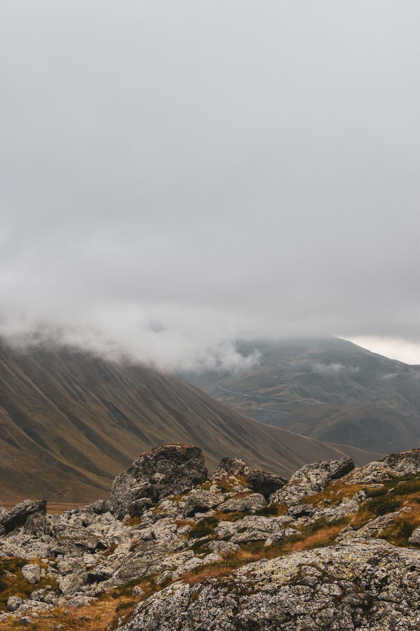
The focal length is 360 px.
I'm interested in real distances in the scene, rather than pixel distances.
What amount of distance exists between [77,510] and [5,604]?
41080mm

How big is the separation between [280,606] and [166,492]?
182ft

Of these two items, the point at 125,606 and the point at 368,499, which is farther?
the point at 368,499

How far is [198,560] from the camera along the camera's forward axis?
3078cm

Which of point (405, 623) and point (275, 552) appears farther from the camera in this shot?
point (275, 552)

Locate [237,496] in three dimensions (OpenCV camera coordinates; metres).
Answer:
(4.49, 29.52, 58.94)

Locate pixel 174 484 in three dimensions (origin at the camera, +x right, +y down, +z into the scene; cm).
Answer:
(-682, 3203, 6856)

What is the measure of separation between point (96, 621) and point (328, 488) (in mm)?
36682

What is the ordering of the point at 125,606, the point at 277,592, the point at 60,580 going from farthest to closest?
the point at 60,580 > the point at 125,606 > the point at 277,592

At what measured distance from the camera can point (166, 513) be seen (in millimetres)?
55219

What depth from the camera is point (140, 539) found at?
151ft

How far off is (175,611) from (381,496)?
24.3 meters

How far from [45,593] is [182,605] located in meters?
22.6

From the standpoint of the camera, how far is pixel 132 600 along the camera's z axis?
27.3 metres

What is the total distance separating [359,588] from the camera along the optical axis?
16.4 meters

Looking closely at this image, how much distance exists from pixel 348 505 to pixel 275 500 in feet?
51.9

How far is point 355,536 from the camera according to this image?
76.1 ft

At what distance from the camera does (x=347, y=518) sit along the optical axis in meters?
33.2

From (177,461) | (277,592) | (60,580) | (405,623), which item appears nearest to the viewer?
(405,623)

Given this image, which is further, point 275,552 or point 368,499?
point 368,499

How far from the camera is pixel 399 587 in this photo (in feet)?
51.8

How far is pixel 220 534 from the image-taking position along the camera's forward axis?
40.2 m

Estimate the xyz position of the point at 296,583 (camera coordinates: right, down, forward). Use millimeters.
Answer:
(4144, 12794, 17250)
